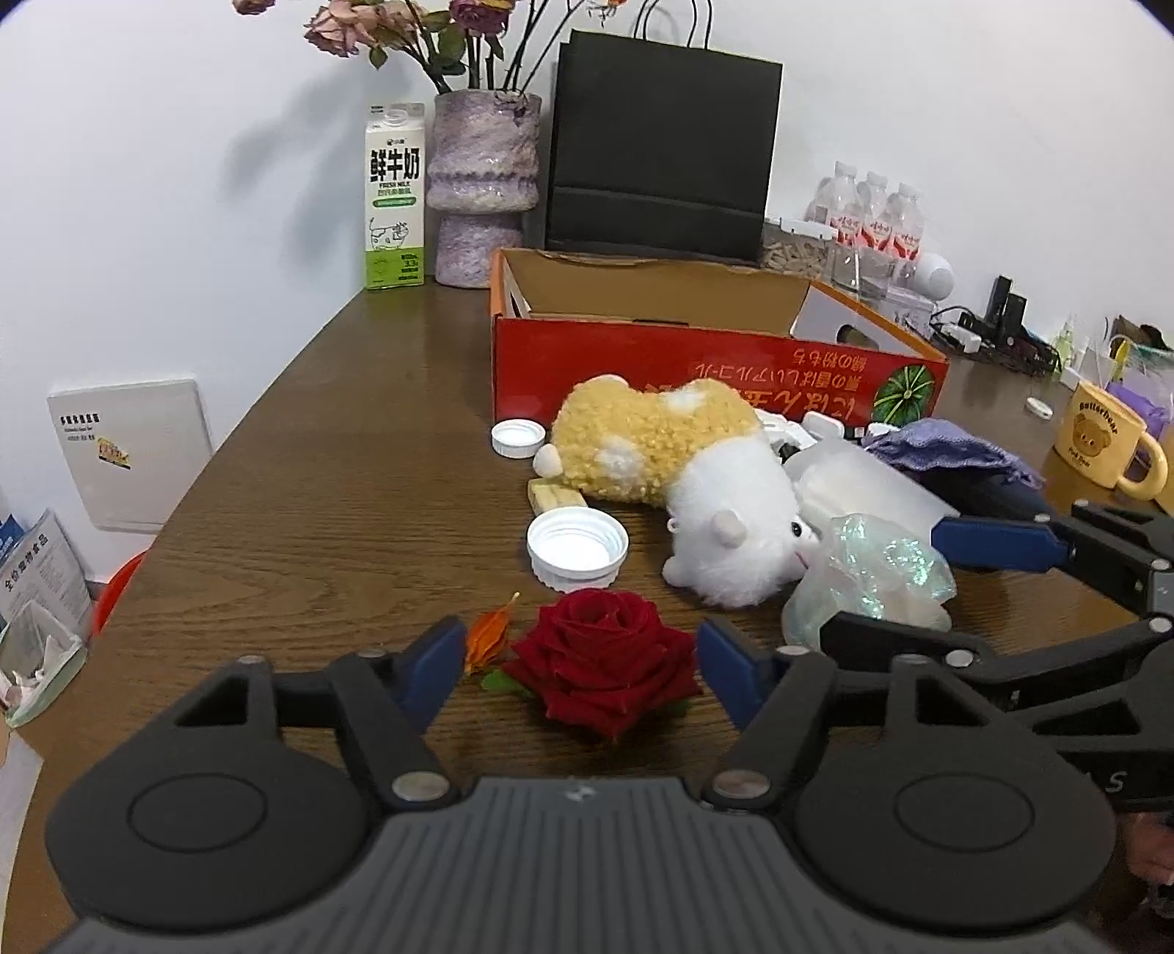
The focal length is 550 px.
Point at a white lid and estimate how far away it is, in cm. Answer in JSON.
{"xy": [577, 544], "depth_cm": 22.2}
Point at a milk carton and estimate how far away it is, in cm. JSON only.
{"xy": [393, 213], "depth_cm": 55.9}
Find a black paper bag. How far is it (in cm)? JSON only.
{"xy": [662, 147], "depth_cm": 53.5}
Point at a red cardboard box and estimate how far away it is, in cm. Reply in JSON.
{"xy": [792, 343], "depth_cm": 31.0}
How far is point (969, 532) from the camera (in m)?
0.182
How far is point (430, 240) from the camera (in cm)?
62.5
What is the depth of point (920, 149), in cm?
61.5
